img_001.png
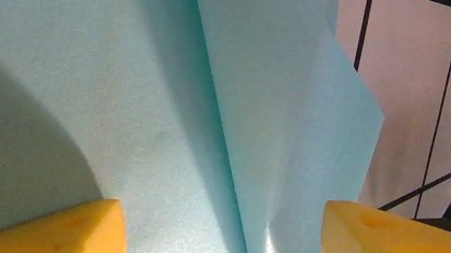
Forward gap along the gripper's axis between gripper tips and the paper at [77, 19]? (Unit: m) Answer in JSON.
{"value_m": 0.006}
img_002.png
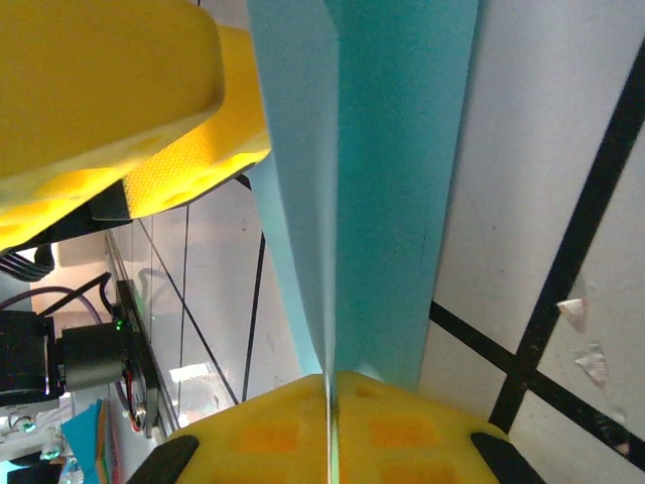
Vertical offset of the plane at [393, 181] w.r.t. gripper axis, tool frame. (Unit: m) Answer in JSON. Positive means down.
{"down_m": -0.047}
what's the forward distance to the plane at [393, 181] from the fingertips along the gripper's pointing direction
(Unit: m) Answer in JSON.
{"value_m": 0.013}
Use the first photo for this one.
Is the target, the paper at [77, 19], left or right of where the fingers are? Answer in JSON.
{"value": "left"}
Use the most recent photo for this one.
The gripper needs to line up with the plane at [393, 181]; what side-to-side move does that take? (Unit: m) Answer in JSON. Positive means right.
{"right_m": 0.013}
